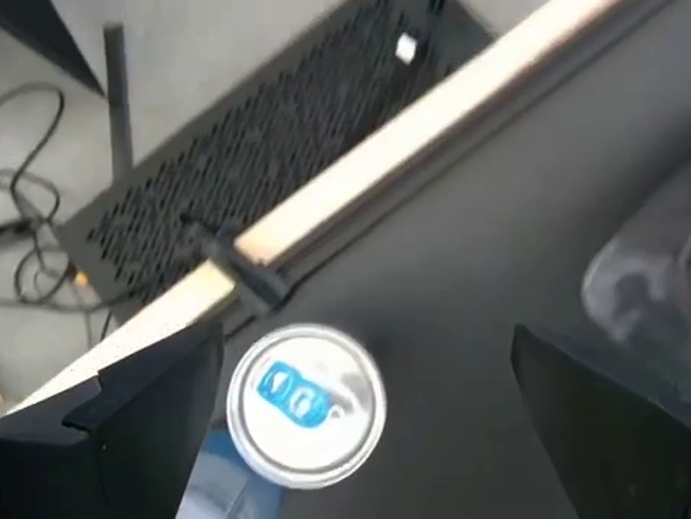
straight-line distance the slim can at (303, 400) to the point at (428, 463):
0.163 m.
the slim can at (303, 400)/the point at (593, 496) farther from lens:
The slim can at (303, 400).
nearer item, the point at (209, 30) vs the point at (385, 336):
The point at (385, 336).
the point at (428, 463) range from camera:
0.280 m.
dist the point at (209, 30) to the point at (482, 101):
1.088 m.
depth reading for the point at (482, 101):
0.282 m.
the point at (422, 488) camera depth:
0.279 m.
